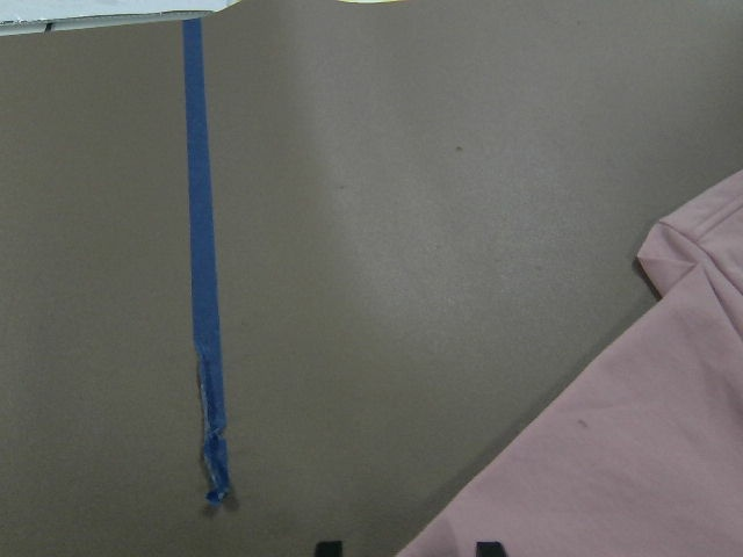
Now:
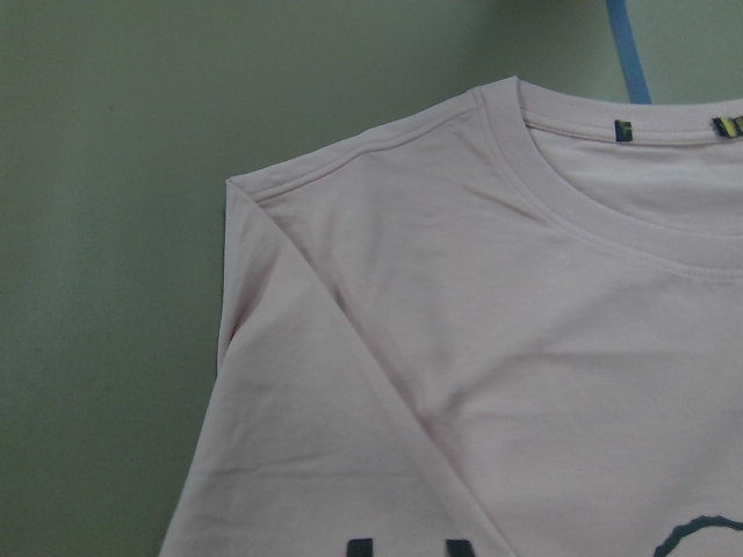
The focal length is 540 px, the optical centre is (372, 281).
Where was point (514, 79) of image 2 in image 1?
out of view
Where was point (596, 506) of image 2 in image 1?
out of view
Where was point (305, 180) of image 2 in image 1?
[722, 212]
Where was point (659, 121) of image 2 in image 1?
out of view
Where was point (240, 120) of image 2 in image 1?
[613, 154]
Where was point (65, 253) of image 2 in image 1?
[490, 311]
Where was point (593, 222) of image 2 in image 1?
out of view
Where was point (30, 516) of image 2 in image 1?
out of view
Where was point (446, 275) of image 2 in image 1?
out of view
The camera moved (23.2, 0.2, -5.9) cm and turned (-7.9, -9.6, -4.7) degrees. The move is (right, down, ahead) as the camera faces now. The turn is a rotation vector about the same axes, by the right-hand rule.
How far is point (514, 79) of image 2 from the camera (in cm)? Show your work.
In image 1: out of view, so can't triangulate
Depth: about 27.9 cm
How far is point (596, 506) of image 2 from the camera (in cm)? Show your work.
In image 1: out of view, so can't triangulate
Depth: about 20.1 cm
